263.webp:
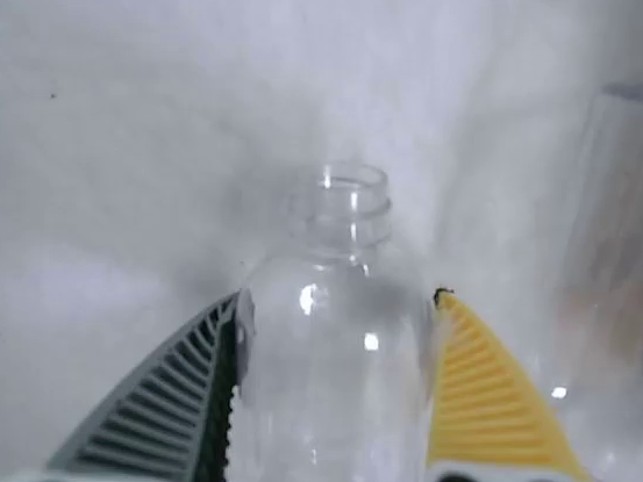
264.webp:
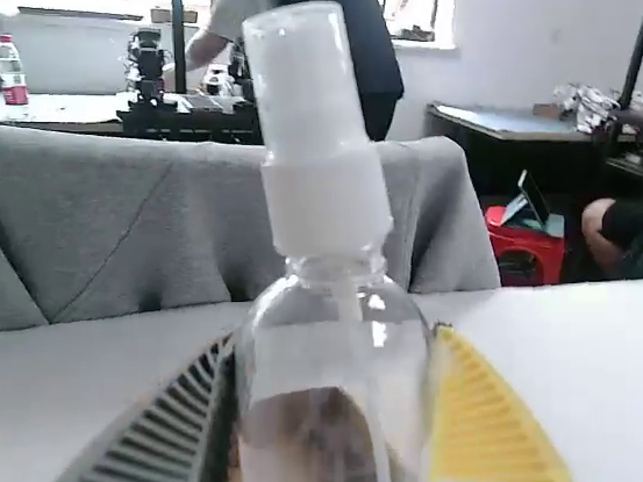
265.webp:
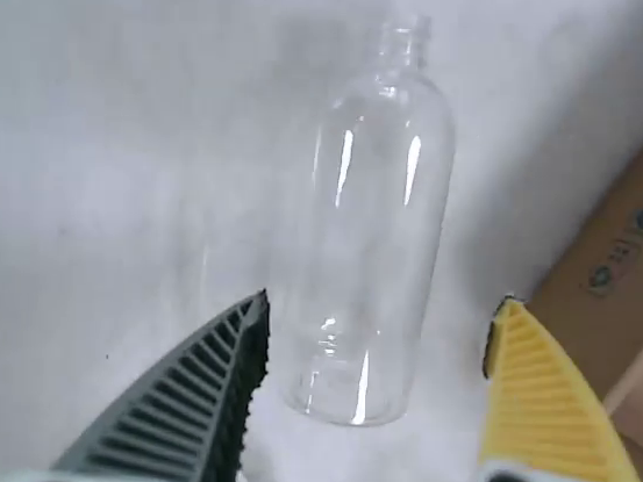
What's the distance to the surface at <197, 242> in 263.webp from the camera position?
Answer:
Around 12.7 centimetres.
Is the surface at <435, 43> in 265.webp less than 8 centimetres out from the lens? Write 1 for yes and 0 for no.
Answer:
0
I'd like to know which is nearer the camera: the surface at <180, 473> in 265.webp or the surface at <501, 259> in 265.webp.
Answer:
The nearer one is the surface at <180, 473> in 265.webp.
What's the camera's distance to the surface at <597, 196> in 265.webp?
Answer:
About 18.2 centimetres from the camera.
